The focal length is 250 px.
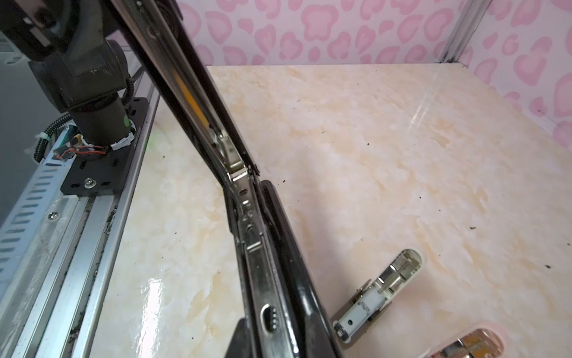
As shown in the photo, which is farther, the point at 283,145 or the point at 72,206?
the point at 283,145

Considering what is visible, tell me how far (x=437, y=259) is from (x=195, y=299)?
27.1 cm

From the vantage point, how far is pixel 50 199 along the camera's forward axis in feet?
0.97

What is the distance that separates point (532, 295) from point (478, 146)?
0.793 ft

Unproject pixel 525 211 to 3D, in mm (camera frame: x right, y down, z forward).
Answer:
(327, 43, 354)

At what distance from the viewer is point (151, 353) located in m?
0.21

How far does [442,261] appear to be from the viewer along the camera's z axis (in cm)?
29.3

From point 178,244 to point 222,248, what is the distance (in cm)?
5.0

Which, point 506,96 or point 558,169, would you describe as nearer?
point 558,169

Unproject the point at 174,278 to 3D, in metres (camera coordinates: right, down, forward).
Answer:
(-0.116, 0.097, 0.253)

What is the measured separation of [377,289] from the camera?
9.37 inches

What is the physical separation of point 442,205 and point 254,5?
53.4cm

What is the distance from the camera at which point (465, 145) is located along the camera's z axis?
1.439 feet

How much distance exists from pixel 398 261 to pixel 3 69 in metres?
0.74

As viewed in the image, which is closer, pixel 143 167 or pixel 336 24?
pixel 143 167

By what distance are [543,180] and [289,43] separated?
0.55 m

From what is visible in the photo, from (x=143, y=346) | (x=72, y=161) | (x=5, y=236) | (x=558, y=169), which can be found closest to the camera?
(x=143, y=346)

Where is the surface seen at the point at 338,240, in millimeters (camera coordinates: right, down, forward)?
(61, 69, 298)

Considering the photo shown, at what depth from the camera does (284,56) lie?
0.65 m

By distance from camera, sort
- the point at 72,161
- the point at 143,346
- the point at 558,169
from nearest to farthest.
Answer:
the point at 143,346, the point at 72,161, the point at 558,169

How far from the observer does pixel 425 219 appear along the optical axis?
330mm

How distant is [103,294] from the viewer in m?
0.24

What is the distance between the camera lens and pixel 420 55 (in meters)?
0.71
